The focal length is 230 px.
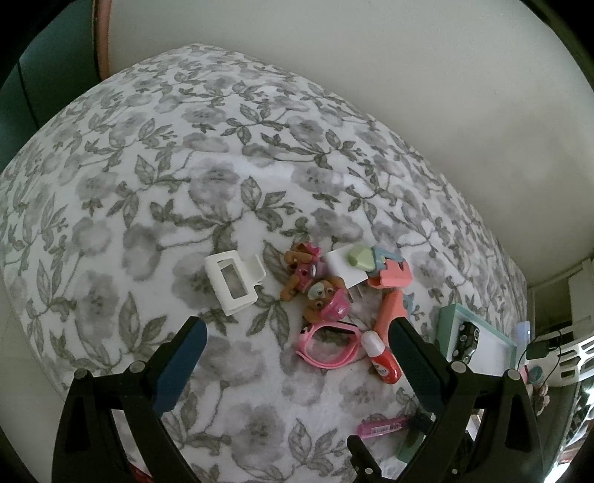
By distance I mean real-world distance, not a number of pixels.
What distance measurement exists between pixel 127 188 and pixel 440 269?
447mm

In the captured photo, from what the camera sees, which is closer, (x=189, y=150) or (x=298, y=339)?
(x=298, y=339)

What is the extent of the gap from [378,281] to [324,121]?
0.979 ft

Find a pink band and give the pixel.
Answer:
[329, 343]

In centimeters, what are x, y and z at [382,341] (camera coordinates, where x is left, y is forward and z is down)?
(-9.0, 21.6, 9.0)

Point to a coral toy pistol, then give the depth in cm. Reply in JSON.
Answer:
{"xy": [389, 311], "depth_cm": 23.4}

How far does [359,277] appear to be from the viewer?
231 mm

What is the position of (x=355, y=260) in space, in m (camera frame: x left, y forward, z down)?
(-0.058, 0.219, 0.005)

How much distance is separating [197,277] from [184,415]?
5.39 inches

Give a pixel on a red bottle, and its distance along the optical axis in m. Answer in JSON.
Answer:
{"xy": [382, 362], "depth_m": 0.200}

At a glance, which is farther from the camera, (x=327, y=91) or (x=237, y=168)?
(x=327, y=91)

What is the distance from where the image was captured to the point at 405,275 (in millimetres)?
253

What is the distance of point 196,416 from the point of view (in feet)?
0.513

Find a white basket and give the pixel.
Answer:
[572, 356]

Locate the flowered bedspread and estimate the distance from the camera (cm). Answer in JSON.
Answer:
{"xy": [185, 167], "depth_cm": 24.4}

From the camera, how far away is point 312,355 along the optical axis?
0.695 ft

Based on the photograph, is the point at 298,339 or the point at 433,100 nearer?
the point at 298,339

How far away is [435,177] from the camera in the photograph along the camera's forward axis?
1.342 ft

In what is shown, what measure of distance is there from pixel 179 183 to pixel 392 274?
0.267 meters

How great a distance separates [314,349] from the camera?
0.706 feet

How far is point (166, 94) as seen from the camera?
28.9cm

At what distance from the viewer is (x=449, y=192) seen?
0.407 meters
